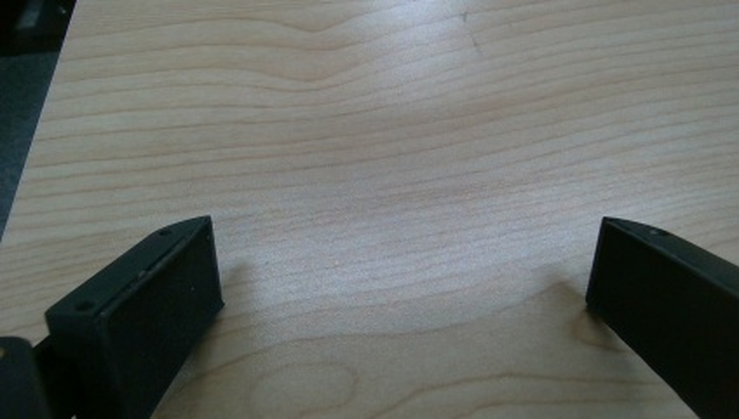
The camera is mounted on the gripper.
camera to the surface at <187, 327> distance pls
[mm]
73 mm
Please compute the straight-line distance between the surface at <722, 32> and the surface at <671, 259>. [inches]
5.3 in
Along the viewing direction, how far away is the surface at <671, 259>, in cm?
6.6 cm
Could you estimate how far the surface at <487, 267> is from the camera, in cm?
10.3 cm
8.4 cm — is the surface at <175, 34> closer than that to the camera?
no
